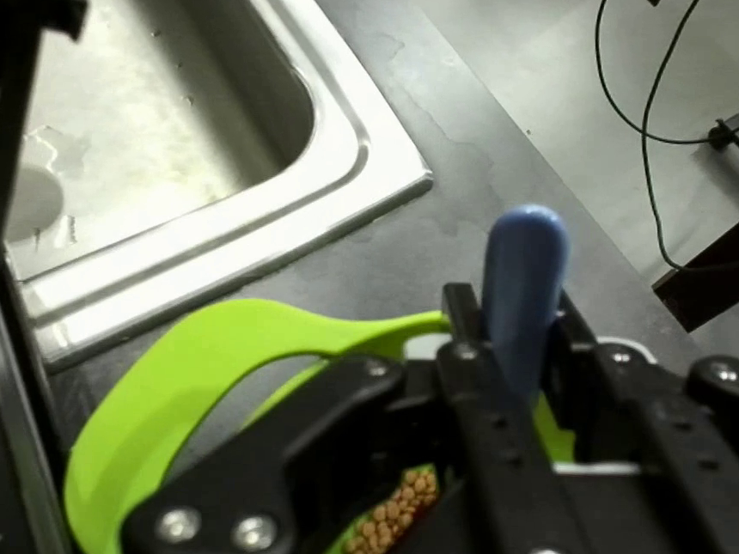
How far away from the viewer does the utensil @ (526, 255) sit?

14.4 centimeters from the camera.

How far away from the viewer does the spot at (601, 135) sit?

151.5 centimeters from the camera.

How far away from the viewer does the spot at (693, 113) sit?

157.3 centimeters from the camera.

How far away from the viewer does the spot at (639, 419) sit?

9.8 centimeters from the camera.

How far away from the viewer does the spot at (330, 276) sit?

30.1 centimeters from the camera.

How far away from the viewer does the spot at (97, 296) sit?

28.1 centimeters from the camera.

